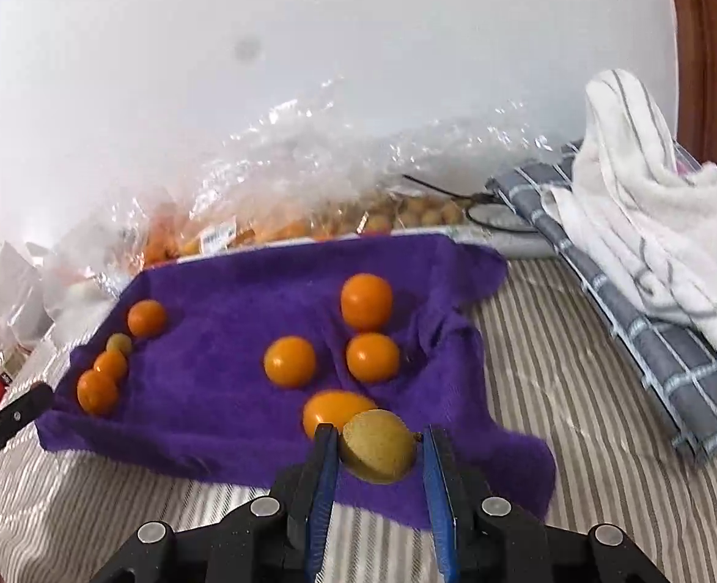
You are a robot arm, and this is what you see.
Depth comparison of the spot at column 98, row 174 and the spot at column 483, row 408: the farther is the spot at column 98, row 174.
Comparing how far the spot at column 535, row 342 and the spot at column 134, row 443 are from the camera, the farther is the spot at column 535, row 342.
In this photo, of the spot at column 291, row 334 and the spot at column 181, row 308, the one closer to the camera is the spot at column 291, row 334.
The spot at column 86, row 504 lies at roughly 19.2 cm from the camera.
